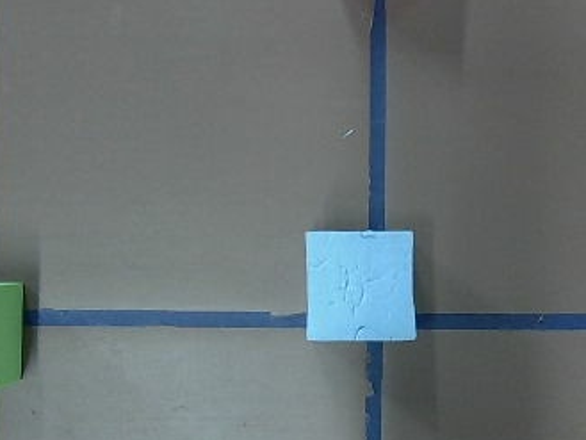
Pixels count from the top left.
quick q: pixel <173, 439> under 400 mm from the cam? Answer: no
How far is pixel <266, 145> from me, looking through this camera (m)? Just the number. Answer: 0.513
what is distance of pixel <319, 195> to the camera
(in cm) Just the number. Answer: 51.0
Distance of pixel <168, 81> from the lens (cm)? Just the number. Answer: 51.9
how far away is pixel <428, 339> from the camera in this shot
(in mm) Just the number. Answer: 500
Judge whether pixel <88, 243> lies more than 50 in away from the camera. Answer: no
